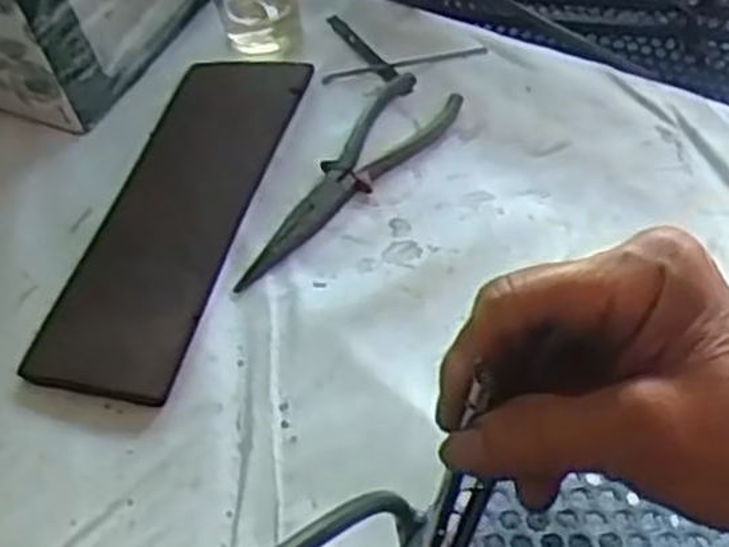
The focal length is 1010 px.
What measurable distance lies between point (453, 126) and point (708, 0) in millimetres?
239

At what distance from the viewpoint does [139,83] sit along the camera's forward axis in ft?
2.311

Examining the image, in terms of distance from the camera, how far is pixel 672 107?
2.066 feet

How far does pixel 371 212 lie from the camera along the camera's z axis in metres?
0.596

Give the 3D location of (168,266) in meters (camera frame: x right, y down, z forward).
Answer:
(-0.109, -0.004, 0.569)

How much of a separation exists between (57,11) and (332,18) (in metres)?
0.187

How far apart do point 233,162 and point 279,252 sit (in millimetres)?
79

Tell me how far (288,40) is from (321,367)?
0.274m

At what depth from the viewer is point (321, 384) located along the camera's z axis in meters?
0.521

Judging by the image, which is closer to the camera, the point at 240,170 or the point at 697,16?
the point at 240,170

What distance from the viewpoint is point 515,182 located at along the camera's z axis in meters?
0.599

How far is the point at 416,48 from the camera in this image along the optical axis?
686 millimetres

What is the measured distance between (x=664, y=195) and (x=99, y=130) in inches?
14.21

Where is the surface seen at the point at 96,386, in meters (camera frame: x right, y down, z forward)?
(-0.138, 0.058, 0.528)

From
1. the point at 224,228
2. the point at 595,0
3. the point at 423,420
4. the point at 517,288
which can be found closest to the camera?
the point at 517,288

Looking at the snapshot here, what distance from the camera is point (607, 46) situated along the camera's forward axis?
815mm

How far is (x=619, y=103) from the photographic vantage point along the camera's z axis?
2.087ft

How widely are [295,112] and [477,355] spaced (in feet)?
1.321

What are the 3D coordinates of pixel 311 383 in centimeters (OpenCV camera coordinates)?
(-2.7, 5.6, 52.3)

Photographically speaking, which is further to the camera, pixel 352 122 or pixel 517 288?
pixel 352 122

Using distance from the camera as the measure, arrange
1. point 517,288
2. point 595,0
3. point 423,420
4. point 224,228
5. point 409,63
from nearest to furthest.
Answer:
1. point 517,288
2. point 423,420
3. point 224,228
4. point 409,63
5. point 595,0

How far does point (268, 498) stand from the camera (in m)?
0.486

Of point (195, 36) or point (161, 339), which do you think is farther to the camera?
point (195, 36)
